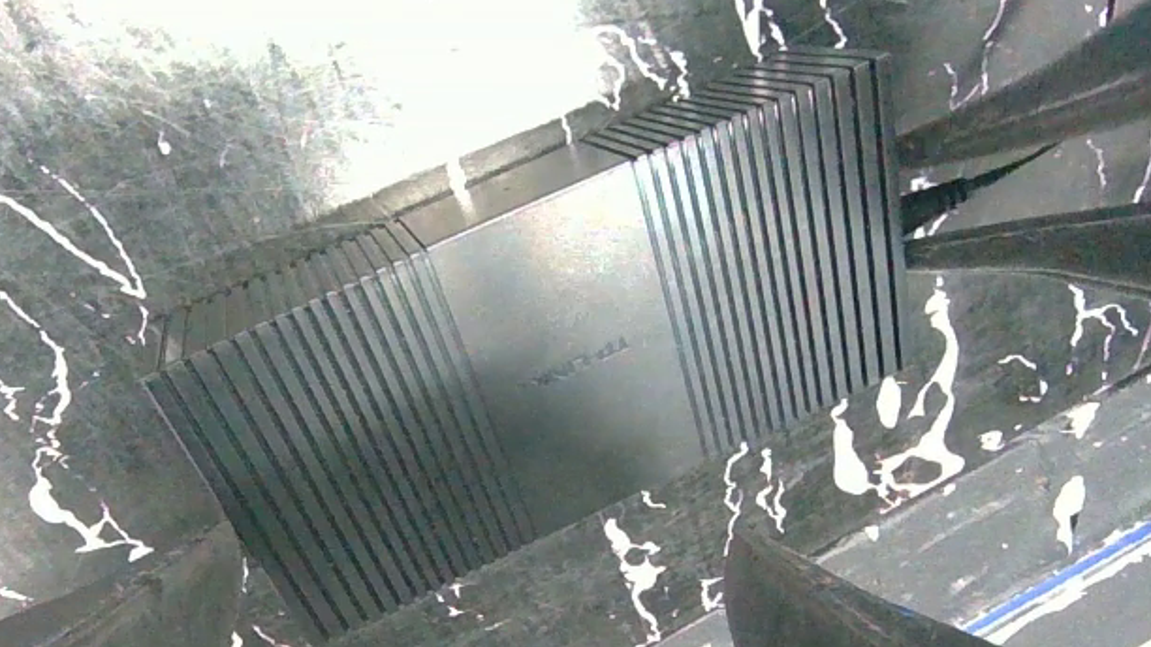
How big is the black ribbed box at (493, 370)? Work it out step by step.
True size ≈ 13.7 cm
Endpoints: (214, 490), (895, 198)
Size in pixels = √((895 − 214)² + (490 − 198)²) = 741 px
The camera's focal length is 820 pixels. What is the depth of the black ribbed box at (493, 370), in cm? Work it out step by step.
Depth = focal length × true size / size in pixels = 820 × 13.7 / 741 = 15.2 cm
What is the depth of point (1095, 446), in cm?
24.7
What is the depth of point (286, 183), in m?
0.148
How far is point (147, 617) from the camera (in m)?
0.109
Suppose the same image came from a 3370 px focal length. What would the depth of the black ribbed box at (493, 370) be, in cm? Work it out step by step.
Depth = focal length × true size / size in pixels = 3370 × 13.7 / 741 = 62.3 cm
